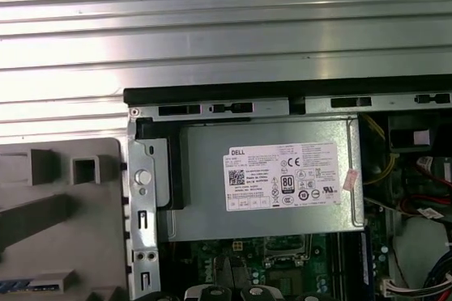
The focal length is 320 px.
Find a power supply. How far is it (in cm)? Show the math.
Location: (264, 179)
Opposite edges: (181, 178), (360, 168)
Size in pixels = sqrt((360 - 181)**2 + (178 - 168)**2) = 179 px
Actual size ~ 12.1 cm
Depth = focal length * actual size / size in pixels = 320 * 12.1 / 179 = 21.6 cm
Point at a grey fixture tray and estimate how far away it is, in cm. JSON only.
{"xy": [33, 212], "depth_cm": 29.7}
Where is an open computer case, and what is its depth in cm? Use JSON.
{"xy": [219, 95], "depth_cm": 20.5}
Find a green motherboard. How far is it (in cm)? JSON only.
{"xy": [277, 260], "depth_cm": 34.9}
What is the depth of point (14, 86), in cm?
37.5
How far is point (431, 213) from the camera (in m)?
0.282
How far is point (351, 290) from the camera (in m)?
0.348
